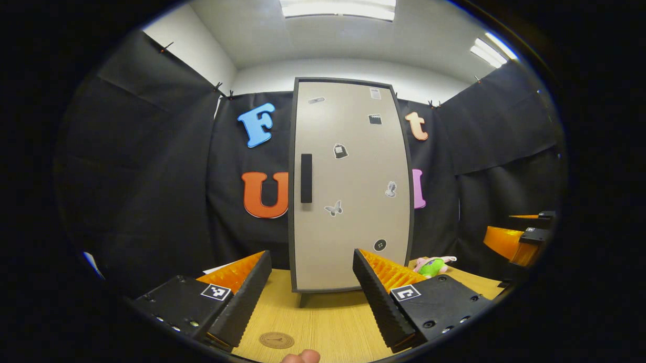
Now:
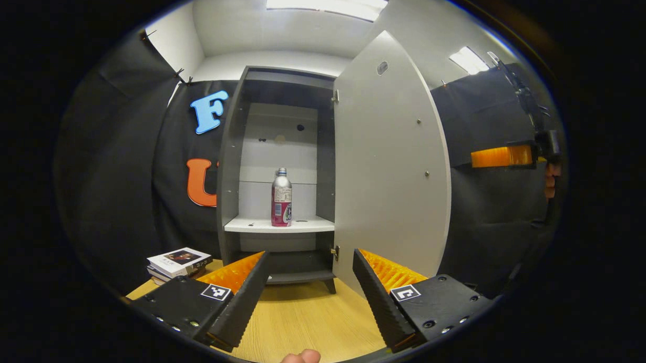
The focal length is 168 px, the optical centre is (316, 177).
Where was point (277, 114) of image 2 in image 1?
hidden
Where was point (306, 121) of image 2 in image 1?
hidden
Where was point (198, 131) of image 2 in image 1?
[250, 145]
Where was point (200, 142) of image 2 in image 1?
[253, 155]
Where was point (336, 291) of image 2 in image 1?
hidden
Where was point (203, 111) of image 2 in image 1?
[251, 124]
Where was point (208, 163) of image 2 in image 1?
[264, 176]
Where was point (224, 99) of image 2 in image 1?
[271, 111]
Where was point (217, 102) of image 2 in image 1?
[265, 114]
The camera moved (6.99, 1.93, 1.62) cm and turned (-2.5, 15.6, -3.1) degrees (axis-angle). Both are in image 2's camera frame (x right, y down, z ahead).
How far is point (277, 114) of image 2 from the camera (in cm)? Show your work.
Same point in image 1: hidden, so can't triangulate
Depth ≈ 75.2 cm
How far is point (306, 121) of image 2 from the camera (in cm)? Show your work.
Same point in image 1: hidden, so can't triangulate
Depth ≈ 79.6 cm
